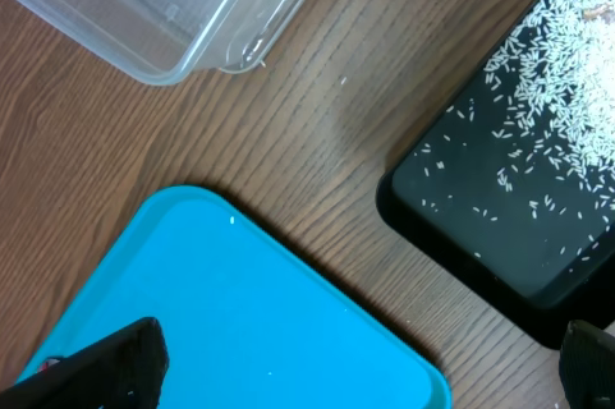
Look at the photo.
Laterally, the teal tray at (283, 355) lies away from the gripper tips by 68 millimeters left.
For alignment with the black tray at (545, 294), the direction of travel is right.
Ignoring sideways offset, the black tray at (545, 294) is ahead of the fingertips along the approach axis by 189 millimeters.
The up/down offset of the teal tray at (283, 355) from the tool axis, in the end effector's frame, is 208 millimeters down.
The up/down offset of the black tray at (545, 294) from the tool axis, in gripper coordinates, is 138 millimeters down.
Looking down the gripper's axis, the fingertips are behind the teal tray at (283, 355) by 193 millimeters.
